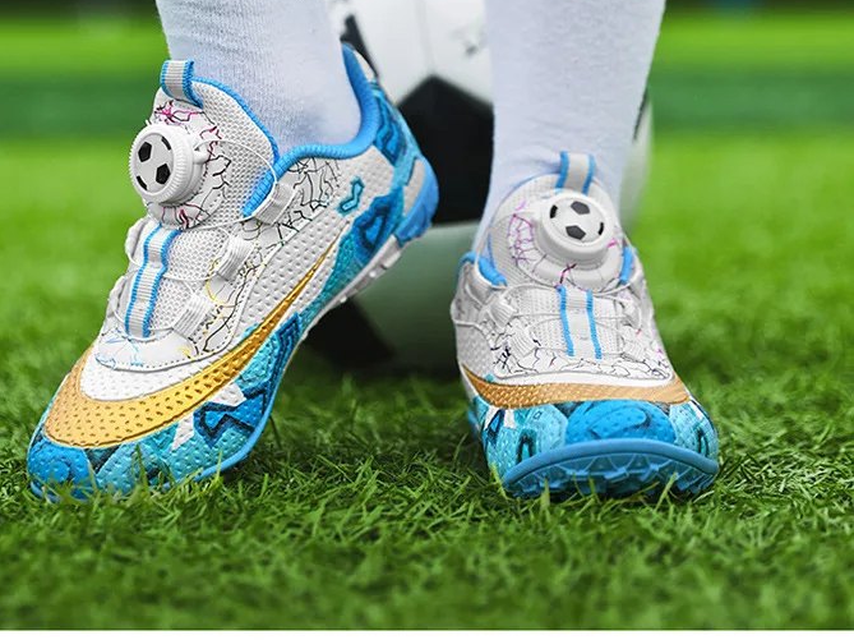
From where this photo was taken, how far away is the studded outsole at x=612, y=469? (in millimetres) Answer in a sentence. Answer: The distance from the camera to the studded outsole at x=612, y=469 is 838 millimetres.
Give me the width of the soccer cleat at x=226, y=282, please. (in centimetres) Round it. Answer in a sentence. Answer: Width-wise, the soccer cleat at x=226, y=282 comes in at 9 centimetres.
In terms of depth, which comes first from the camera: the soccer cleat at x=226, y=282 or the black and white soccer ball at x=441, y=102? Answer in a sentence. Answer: Looking at the soccer cleat at x=226, y=282 and the black and white soccer ball at x=441, y=102, what sits nearer the lens is the soccer cleat.
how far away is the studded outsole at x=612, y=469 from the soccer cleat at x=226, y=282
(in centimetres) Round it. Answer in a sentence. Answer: The distance from the soccer cleat at x=226, y=282 to the studded outsole at x=612, y=469 is 16 centimetres.
